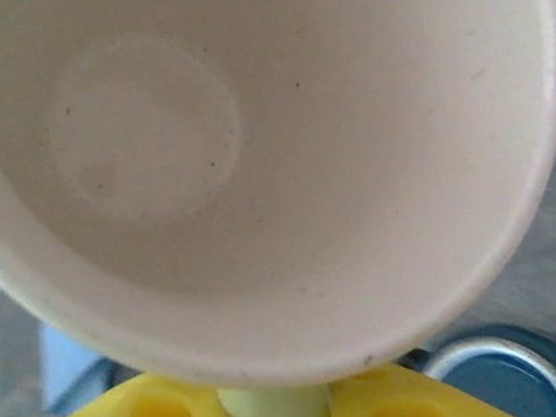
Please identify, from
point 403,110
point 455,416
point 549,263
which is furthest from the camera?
point 549,263

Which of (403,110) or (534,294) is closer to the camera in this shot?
(403,110)

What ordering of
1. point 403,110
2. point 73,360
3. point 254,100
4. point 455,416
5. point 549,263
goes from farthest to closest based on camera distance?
1. point 73,360
2. point 549,263
3. point 254,100
4. point 403,110
5. point 455,416

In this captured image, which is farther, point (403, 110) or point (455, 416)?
point (403, 110)

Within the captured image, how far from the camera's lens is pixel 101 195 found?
0.117m

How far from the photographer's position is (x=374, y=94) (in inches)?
3.81

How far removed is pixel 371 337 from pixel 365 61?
2.18 inches

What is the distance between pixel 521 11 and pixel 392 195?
0.032 m

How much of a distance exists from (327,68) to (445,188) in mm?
39

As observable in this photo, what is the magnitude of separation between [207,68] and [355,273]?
69 mm

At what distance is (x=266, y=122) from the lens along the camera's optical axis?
0.120 metres

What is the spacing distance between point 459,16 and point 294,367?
0.058 m

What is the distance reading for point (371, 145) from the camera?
0.095 metres

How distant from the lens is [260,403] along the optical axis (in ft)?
0.231

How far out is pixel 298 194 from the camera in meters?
0.105

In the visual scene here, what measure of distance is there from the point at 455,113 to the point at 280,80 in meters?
0.045

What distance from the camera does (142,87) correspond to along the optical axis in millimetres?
122

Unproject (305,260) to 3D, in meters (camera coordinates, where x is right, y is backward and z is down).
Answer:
(0.004, -0.087, 0.008)

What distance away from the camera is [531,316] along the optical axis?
11.91 inches

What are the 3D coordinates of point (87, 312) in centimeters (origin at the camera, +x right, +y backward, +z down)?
(-1.7, -5.0, 0.9)

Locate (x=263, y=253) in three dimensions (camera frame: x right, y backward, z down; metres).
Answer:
(-0.002, -0.095, 0.008)

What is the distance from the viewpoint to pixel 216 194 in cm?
12.4

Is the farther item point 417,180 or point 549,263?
point 549,263
